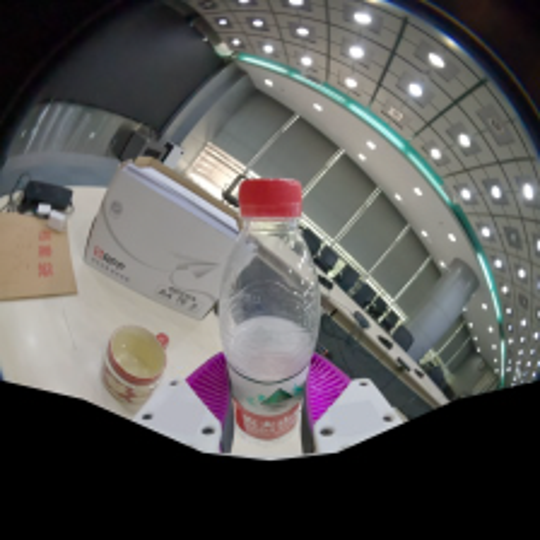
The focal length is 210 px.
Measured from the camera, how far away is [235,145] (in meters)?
4.29

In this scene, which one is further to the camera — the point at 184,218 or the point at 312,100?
the point at 312,100

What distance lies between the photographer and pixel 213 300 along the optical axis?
1.436ft

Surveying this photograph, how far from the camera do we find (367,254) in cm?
503.8

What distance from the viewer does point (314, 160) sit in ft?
14.37

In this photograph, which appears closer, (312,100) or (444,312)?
(312,100)

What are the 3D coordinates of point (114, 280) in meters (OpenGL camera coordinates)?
(-0.327, -0.025, -0.348)

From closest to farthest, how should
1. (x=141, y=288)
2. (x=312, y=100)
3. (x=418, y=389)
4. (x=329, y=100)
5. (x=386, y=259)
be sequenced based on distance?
(x=141, y=288)
(x=418, y=389)
(x=329, y=100)
(x=312, y=100)
(x=386, y=259)

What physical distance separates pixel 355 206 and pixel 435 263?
10.666 ft

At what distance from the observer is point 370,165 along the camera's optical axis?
3.81 metres

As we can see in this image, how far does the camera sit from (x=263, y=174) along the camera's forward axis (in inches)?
178.17

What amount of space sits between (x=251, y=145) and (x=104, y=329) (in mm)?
5002

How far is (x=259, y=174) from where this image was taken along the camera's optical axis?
4.53m

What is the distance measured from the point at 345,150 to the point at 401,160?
5.801 ft

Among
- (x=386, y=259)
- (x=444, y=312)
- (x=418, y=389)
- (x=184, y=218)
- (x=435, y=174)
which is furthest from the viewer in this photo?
(x=386, y=259)

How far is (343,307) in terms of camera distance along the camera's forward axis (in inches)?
68.40

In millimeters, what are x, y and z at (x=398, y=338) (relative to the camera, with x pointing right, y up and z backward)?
(2105, -1151, -2865)

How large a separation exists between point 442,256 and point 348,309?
4.49 meters

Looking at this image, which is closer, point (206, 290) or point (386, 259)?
point (206, 290)

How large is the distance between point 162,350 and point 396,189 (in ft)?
16.07

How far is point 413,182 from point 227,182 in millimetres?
3982

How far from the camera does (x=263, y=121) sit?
13.403 feet

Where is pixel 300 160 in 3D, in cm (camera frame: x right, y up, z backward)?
(66.6, 251.3, -439.3)
